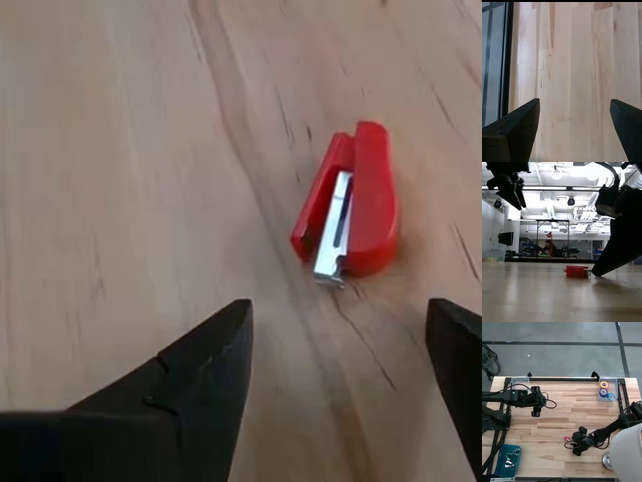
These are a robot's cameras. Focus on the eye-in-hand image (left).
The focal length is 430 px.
1. Under 60 millimeters from my fingertips to the small red stapler at pixel (352,201)?
A: Yes B: No
A
